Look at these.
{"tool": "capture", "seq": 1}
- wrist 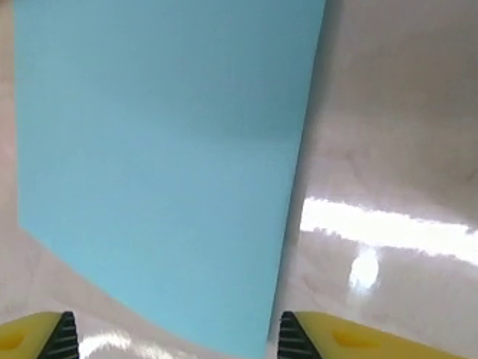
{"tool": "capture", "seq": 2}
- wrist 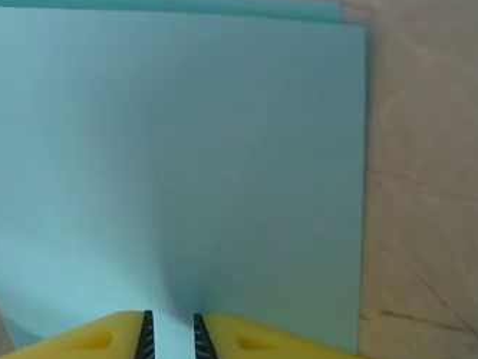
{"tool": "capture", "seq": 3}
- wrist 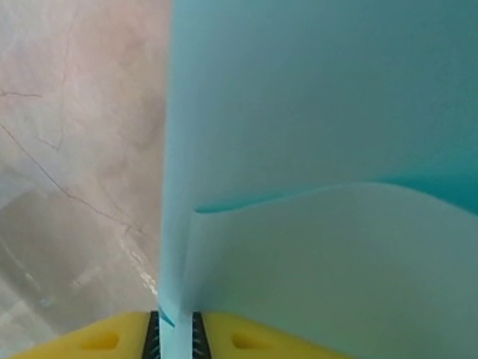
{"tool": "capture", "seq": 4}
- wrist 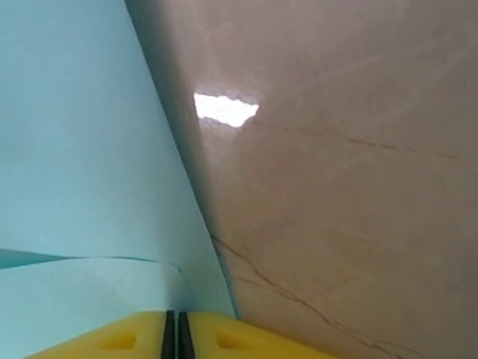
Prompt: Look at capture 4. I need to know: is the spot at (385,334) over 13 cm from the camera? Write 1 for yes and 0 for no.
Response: 0

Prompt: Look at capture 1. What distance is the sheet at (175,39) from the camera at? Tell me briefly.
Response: Its depth is about 13.2 cm.

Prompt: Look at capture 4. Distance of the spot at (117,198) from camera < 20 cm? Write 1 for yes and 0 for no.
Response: 1

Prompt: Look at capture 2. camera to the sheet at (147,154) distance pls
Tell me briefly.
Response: The depth is 7.8 cm.

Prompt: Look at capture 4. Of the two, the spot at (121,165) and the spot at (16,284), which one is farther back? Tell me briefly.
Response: Farther: the spot at (16,284)

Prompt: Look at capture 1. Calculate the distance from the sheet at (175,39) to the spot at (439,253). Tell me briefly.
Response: They're about 7.4 cm apart.

